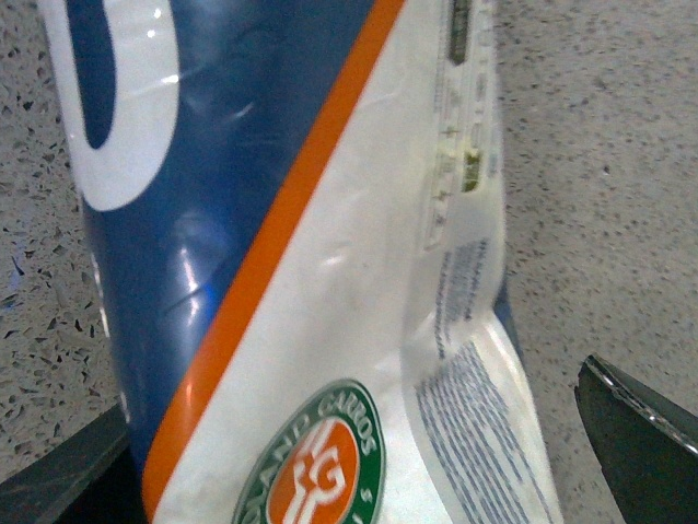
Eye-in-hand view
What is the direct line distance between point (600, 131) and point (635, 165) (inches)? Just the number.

0.8

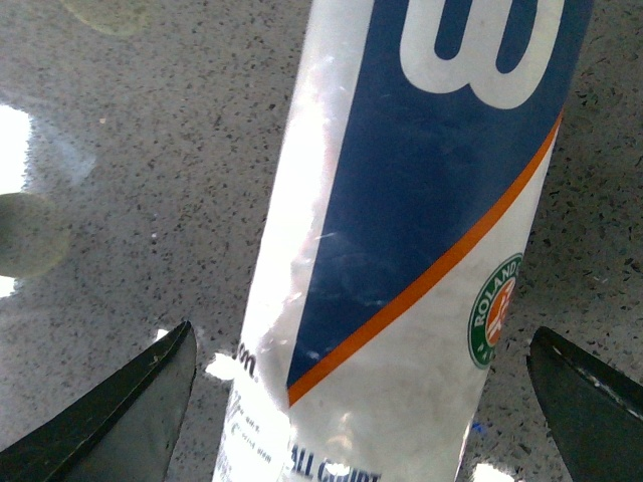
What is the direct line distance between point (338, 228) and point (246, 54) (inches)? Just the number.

5.0

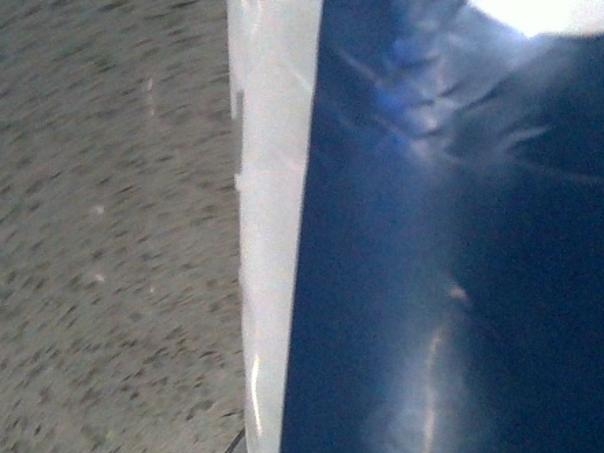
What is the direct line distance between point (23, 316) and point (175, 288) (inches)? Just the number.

1.4

